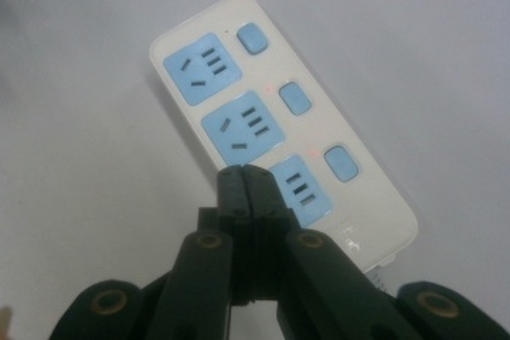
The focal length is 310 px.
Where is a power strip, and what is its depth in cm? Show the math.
Position in the image: (267, 121)
Edge pixels: (190, 20), (372, 267)
Apparent size = √((372 - 190)² + (267 - 20)²) = 307 px
Actual size ≈ 16.4 cm
Depth = focal length × actual size / apparent size = 310 × 16.4 / 307 = 16.6 cm
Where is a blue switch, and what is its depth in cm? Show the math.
Position in the image: (293, 95)
Edge pixels: (286, 86), (304, 111)
Apparent size = √((304 - 286)² + (111 - 86)²) = 31 px
Actual size ≈ 1.7 cm
Depth = focal length × actual size / apparent size = 310 × 1.7 / 31 = 17.0 cm
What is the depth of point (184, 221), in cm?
18.7
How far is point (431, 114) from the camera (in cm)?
18.9
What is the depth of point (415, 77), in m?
0.194
